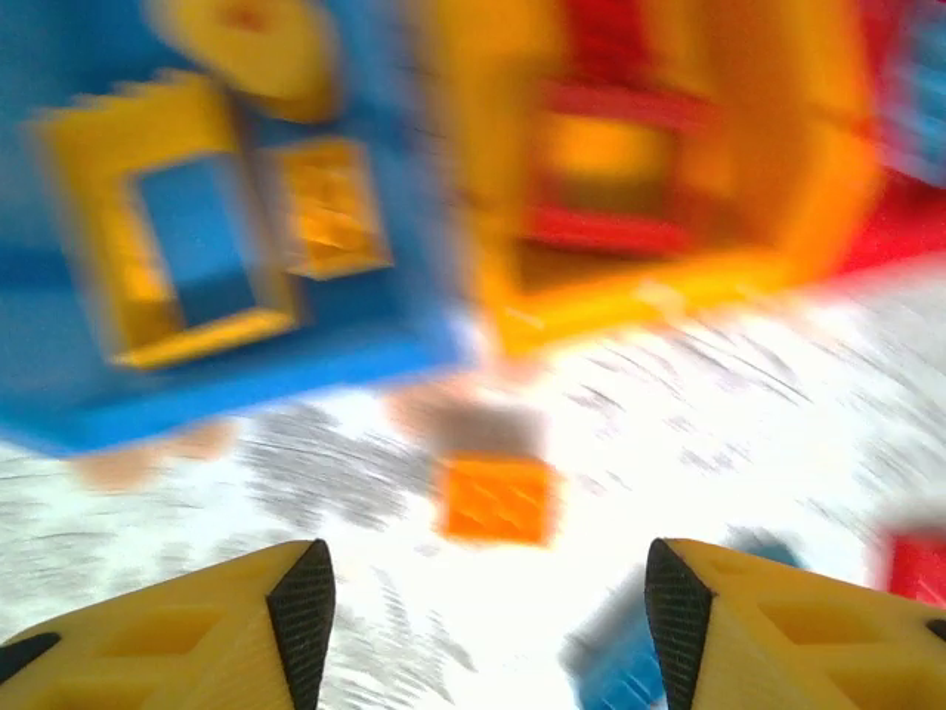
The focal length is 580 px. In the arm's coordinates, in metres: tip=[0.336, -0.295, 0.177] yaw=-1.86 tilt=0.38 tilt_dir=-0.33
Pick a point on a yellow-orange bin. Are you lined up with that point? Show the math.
Yellow-orange bin: at (621, 303)
Where the gripper would land: (480, 408)
Offset right in the picture: about 0.051 m
Offset up in the picture: about 0.045 m
Picture right, in the arm's axes = (cos(yaw), sin(yaw)) = (cos(-1.86), sin(-1.86)) = (-0.285, -0.958)
Picture up, in the arm's axes = (-sin(yaw), cos(yaw)) = (0.958, -0.285)
Move = offset right * picture right + offset up * picture up = 0.051 * (-0.285, -0.958) + 0.045 * (0.958, -0.285) = (0.029, -0.062) m
Target = tip + move = (0.336, -0.295) + (0.029, -0.062) = (0.365, -0.357) m
Length of the move = sqrt(0.029^2 + (-0.062)^2) = 0.068 m
Lined up (within 0.02 m)? 0.068 >= 0.02, so no
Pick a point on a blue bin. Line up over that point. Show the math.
Blue bin: at (59, 385)
Where the gripper would land: (480, 408)
Offset right in the picture: about -0.146 m
Offset up in the picture: about 0.020 m
Picture right, in the arm's axes = (cos(yaw), sin(yaw)) = (cos(-1.86), sin(-1.86)) = (-0.285, -0.958)
Picture up, in the arm's axes = (-sin(yaw), cos(yaw)) = (0.958, -0.285)
Move = offset right * picture right + offset up * picture up = -0.146 * (-0.285, -0.958) + 0.020 * (0.958, -0.285) = (0.061, 0.134) m
Target = tip + move = (0.336, -0.295) + (0.061, 0.134) = (0.397, -0.161) m
Length of the move = sqrt(0.061^2 + 0.134^2) = 0.147 m
Lined up to begin with (within 0.02 m)? 0.147 >= 0.02, so no
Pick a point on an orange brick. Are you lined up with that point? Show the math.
Orange brick: at (498, 499)
Where the gripper would land: (480, 408)
Offset right in the picture: about 0.007 m
Offset up in the picture: about -0.032 m
Picture right, in the arm's axes = (cos(yaw), sin(yaw)) = (cos(-1.86), sin(-1.86)) = (-0.285, -0.958)
Picture up, in the arm's axes = (-sin(yaw), cos(yaw)) = (0.958, -0.285)
Move = offset right * picture right + offset up * picture up = 0.007 * (-0.285, -0.958) + (-0.032) * (0.958, -0.285) = (-0.033, 0.002) m
Target = tip + move = (0.336, -0.295) + (-0.033, 0.002) = (0.303, -0.293) m
Length of the move = sqrt((-0.033)^2 + 0.002^2) = 0.033 m
Lined up (within 0.02 m)? 0.033 >= 0.02, so no
